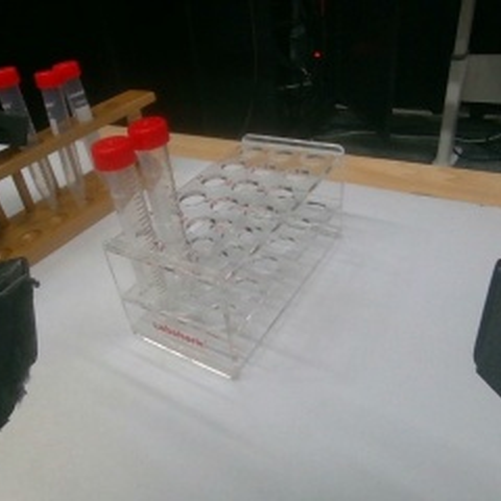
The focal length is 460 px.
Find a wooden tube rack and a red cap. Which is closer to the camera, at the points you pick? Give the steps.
Wooden tube rack: pixel (32, 232), depth ≈ 39.2 cm
Red cap: pixel (111, 149), depth ≈ 21.6 cm
Depths: 21.6 < 39.2
Closer: red cap
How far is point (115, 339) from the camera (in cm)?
29.3
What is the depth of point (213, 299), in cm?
23.8
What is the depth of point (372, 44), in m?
1.60
